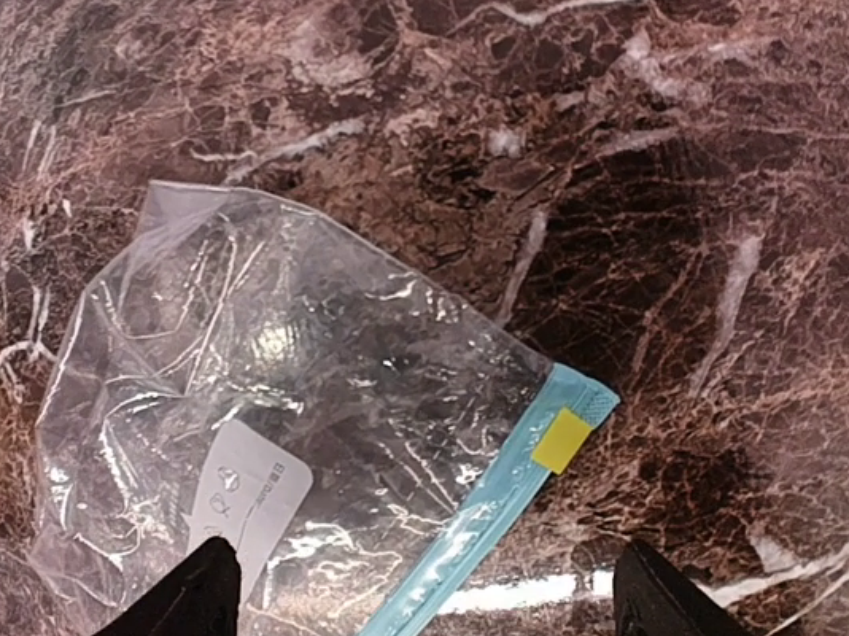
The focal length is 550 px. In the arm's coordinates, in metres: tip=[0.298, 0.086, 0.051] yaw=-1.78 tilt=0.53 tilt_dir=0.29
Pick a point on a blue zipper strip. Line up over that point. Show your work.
Blue zipper strip: pixel (512, 479)
Where the gripper would land: (469, 506)
Error right in the picture ~ 0.011 m
Error up in the picture ~ 0.009 m
Picture right, in the arm's axes = (cos(yaw), sin(yaw)) = (cos(-1.78), sin(-1.78)) = (-0.208, -0.978)
Picture up, in the arm's axes = (-sin(yaw), cos(yaw)) = (0.978, -0.208)
Move = error right * picture right + error up * picture up = 0.011 * (-0.208, -0.978) + 0.009 * (0.978, -0.208) = (0.007, -0.013) m
Goal = tip + move = (0.298, 0.086) + (0.007, -0.013) = (0.305, 0.073) m
Length of the move = sqrt(0.007**2 + (-0.013)**2) = 0.015 m
Already lined up (within 0.02 m)? 0.015 < 0.02, so yes
